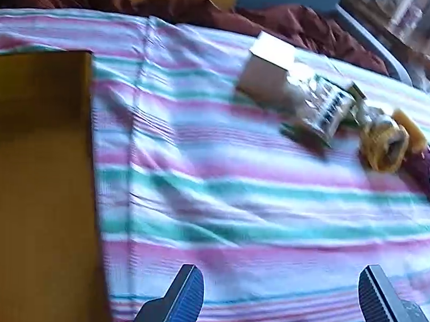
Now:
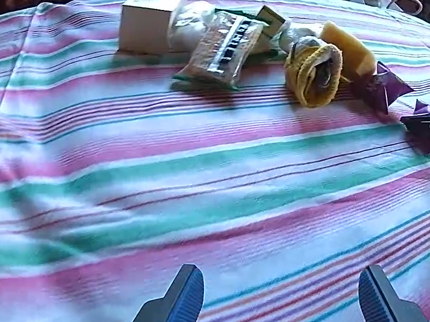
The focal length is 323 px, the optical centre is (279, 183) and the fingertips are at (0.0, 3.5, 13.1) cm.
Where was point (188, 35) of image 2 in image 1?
[296, 93]
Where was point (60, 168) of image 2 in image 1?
[198, 171]
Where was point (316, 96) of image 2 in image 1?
[384, 165]
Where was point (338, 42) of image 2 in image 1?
[404, 125]
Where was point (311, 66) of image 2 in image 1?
[387, 142]
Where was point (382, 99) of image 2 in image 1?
[427, 176]
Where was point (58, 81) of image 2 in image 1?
[184, 97]
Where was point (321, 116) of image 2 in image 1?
[384, 180]
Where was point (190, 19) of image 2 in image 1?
[299, 80]
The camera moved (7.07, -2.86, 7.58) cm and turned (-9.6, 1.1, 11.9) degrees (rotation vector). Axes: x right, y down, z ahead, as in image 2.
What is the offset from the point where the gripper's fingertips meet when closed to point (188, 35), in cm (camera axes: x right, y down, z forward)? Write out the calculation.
Same point in image 1: (296, 93)
Lens distortion: too large to triangulate
Depth by eye: about 27.5 cm
Right of the camera: about -8.7 cm
Down from the camera: about -14.1 cm
Offset = (right, down, depth) - fingertips = (-8.7, -14.1, 27.5) - (0.0, 3.5, 13.1) = (-8.7, -17.6, 14.4) cm
Would closing now pinch that exact spot? no
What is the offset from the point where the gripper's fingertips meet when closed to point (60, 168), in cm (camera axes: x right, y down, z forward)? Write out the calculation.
Same point in image 1: (198, 171)
Lens distortion: too large to triangulate
Depth by eye: about 17.8 cm
Right of the camera: about -14.5 cm
Down from the camera: about -1.0 cm
Offset = (right, down, depth) - fingertips = (-14.5, -1.0, 17.8) - (0.0, 3.5, 13.1) = (-14.5, -4.5, 4.7) cm
Would closing now pinch that exact spot? no
